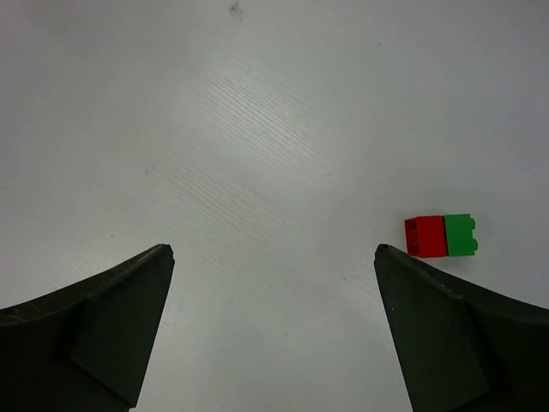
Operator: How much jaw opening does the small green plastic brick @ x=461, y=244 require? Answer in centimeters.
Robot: 1.9 centimetres.
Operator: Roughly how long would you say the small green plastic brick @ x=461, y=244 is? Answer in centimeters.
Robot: 3.0 centimetres.
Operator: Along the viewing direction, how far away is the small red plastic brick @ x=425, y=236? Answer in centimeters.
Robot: 25.2 centimetres.
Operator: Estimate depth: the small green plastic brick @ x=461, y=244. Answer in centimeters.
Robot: 24.9 centimetres.
